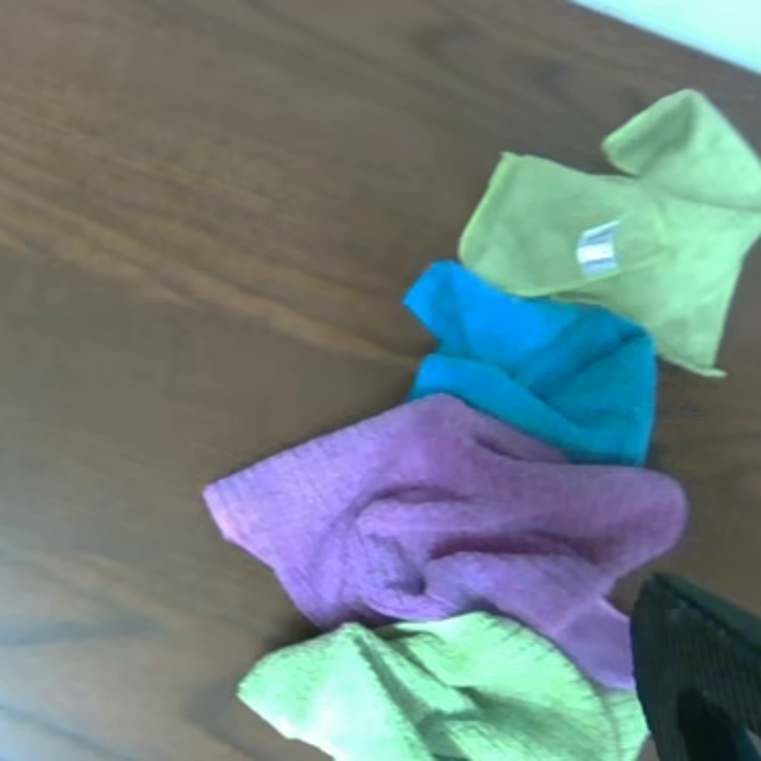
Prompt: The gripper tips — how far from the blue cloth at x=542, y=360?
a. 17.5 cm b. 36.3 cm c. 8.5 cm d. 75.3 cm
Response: b

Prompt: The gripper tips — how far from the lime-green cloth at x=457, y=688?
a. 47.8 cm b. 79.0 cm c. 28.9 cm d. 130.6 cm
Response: c

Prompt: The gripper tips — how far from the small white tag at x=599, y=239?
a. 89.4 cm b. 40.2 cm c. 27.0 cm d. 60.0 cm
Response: b

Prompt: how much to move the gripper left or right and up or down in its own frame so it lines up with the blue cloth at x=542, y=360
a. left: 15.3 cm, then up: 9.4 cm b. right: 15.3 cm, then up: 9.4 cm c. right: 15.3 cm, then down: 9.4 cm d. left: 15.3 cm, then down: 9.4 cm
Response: c

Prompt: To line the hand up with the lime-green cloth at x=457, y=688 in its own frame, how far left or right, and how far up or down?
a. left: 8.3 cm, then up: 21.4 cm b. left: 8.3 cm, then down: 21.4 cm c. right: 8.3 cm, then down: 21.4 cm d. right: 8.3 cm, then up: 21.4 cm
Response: c

